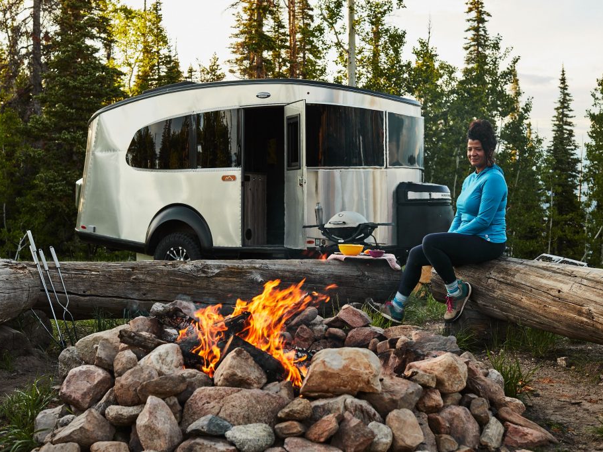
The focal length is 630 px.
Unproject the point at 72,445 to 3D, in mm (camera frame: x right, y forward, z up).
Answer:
(-1150, 3119, -1100)

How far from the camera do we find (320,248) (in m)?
7.40

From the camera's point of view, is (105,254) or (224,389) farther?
(105,254)

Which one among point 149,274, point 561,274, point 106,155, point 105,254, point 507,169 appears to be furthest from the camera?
point 507,169

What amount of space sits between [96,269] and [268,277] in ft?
5.44

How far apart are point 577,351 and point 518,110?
18713 mm

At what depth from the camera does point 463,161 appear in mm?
18493

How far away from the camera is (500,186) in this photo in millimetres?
5120

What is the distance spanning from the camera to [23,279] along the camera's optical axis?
5528 mm

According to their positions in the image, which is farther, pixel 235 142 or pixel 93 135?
pixel 93 135

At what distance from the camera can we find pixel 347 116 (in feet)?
25.3

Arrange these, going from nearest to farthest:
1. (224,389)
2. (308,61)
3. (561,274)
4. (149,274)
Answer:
(224,389), (561,274), (149,274), (308,61)

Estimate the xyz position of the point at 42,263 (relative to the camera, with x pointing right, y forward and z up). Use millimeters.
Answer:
(-2447, 5869, -357)

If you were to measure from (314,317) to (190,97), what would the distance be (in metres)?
4.54

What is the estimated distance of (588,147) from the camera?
18.5m

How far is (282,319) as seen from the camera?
4.36 m

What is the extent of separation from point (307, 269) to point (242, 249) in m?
1.77

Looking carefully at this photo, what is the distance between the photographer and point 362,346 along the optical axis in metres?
4.28

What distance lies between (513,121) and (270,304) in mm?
16777

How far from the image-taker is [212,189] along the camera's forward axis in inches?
311

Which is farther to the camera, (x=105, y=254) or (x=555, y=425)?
(x=105, y=254)

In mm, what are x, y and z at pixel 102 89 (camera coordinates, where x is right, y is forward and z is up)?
(-5162, 16115, 3533)

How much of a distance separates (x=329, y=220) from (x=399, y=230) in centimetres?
112
